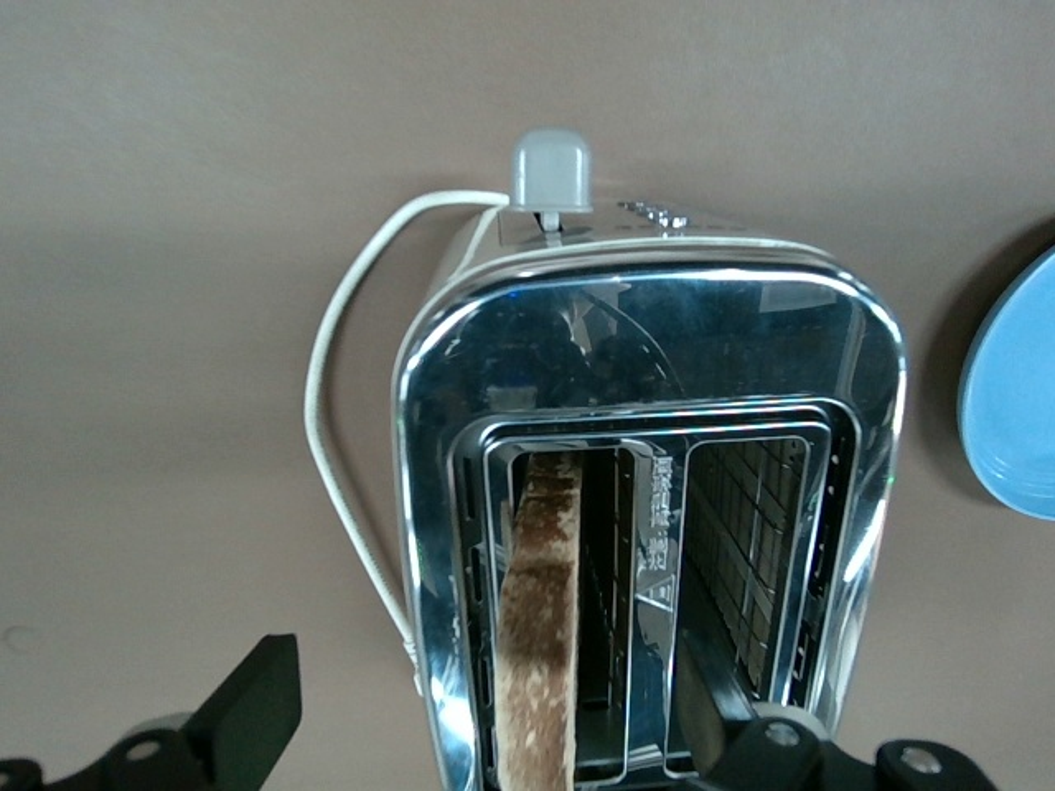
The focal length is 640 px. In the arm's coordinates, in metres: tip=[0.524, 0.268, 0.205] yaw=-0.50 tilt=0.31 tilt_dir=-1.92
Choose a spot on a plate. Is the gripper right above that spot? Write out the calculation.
Plate: pixel (1009, 371)
Spot straight below the gripper: (492, 633)
Offset right in the picture ~ 0.305 m
Offset up in the picture ~ -0.014 m (measured parallel to the ground, though from here the point appears above the landing spot)
Picture right, in the arm's axes = (cos(yaw), sin(yaw)) = (cos(-0.50), sin(-0.50)) = (0.878, -0.479)
Picture up, in the arm's axes = (-sin(yaw), cos(yaw)) = (0.479, 0.878)
Move = offset right * picture right + offset up * picture up = 0.305 * (0.878, -0.479) + (-0.014) * (0.479, 0.878) = (0.261, -0.158) m
Goal = tip + move = (0.524, 0.268) + (0.261, -0.158) = (0.785, 0.110) m
Length of the move = sqrt(0.261**2 + (-0.158)**2) = 0.305 m
Lined up (within 0.02 m)? 0.305 >= 0.02, so no
